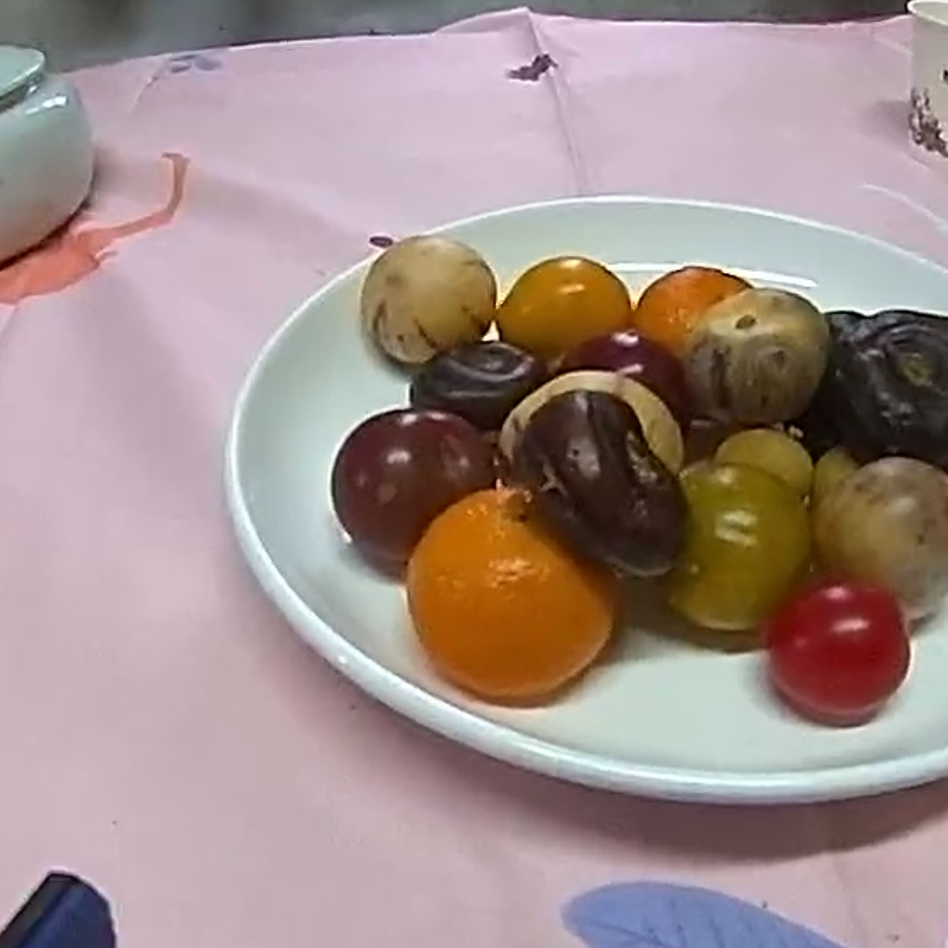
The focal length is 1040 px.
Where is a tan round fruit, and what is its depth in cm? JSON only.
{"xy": [425, 299], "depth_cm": 30.5}
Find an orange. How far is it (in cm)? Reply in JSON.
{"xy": [510, 603], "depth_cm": 21.6}
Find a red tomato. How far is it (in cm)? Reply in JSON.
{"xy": [839, 653], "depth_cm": 22.0}
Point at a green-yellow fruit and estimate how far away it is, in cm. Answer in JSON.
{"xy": [743, 527], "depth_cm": 23.2}
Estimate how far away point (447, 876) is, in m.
0.21
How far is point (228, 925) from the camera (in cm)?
20.4
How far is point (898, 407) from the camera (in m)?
0.24
